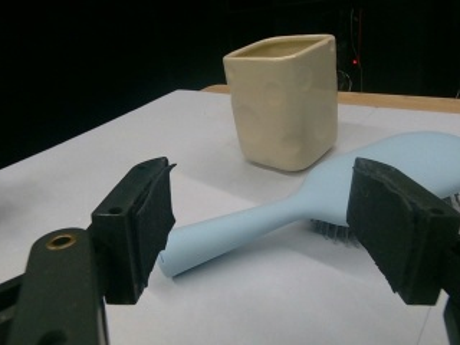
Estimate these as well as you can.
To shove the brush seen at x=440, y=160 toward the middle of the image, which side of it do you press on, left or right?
Right.
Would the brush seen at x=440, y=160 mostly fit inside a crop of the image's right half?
Yes.
